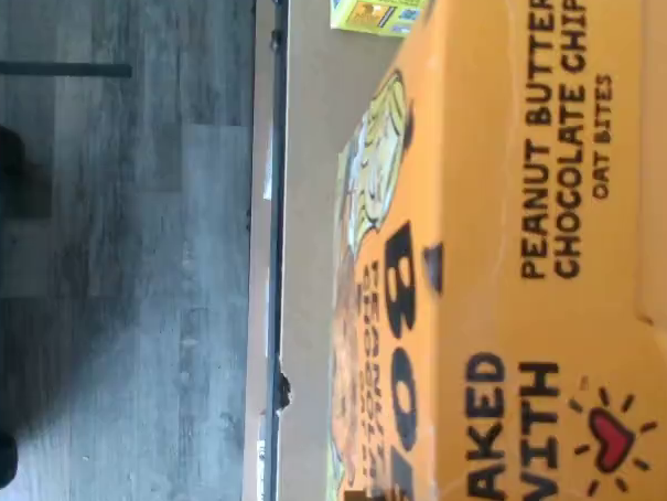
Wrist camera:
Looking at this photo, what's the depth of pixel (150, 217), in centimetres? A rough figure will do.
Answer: Depth: 96 centimetres.
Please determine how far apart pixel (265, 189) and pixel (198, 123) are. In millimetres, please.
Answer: I'd say 175 millimetres.
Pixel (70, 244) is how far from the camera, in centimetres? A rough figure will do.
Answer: About 94 centimetres from the camera.
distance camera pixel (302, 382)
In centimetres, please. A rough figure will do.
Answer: Somewhere near 25 centimetres.
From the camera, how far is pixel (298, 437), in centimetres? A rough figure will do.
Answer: It's about 25 centimetres away.
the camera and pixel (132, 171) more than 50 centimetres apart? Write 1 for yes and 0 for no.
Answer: 1
